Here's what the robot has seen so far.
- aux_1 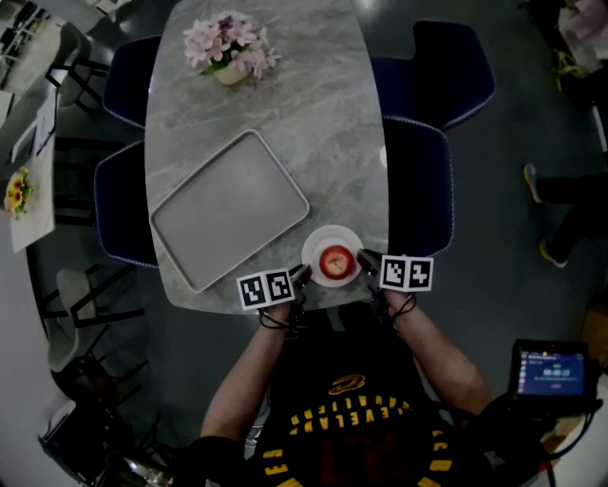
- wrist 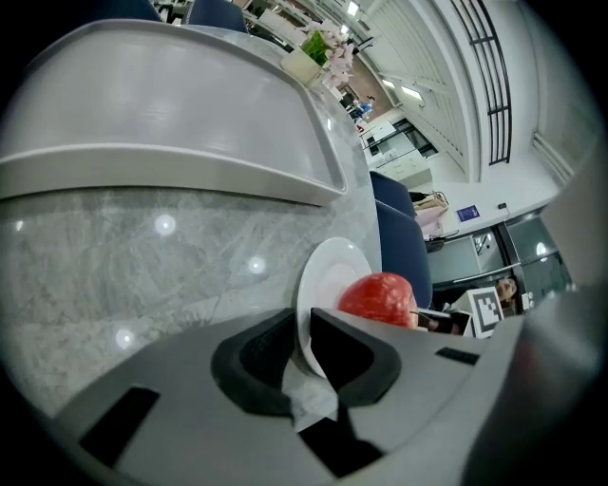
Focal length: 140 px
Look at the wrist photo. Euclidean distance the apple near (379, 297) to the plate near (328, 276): 5.4 cm
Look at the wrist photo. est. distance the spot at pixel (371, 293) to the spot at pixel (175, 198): 17.1 cm
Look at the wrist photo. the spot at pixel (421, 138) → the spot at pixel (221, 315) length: 638.4 cm
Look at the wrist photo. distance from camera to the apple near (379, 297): 12.2 cm
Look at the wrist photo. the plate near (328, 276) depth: 14.4 cm
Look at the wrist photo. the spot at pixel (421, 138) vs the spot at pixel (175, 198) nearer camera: the spot at pixel (175, 198)
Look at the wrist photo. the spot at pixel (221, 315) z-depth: 7.1 cm
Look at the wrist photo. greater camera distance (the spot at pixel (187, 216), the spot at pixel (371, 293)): the spot at pixel (371, 293)
